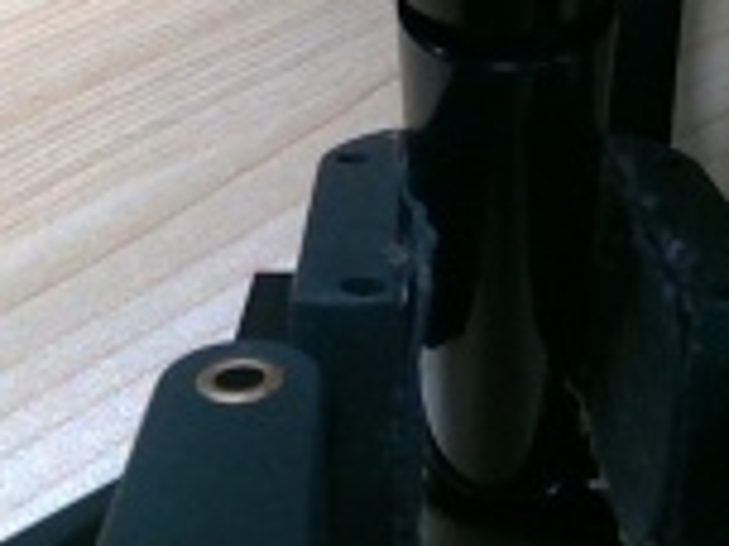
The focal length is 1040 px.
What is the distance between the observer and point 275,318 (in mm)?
93

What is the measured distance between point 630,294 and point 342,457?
2.7 centimetres

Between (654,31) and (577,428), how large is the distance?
0.102 m

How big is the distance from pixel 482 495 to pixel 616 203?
3.1 centimetres

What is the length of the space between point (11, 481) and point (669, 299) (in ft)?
0.308

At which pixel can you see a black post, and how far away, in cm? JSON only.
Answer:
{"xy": [510, 21], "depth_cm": 7.5}

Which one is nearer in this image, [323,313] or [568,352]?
[323,313]

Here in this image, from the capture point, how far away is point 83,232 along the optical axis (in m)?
0.161

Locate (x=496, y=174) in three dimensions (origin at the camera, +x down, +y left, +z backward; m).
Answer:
(-0.008, -0.011, -0.084)

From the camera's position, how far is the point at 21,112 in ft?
0.587

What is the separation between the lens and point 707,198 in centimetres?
8.8

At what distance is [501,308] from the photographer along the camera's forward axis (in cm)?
9.1

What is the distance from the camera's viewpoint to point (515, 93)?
0.260 ft

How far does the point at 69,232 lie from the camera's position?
161 millimetres

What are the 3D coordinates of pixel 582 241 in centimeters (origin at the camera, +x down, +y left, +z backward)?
(-0.3, -1.9, -9.2)

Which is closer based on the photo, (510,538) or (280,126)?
(510,538)

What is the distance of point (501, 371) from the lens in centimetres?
9.5
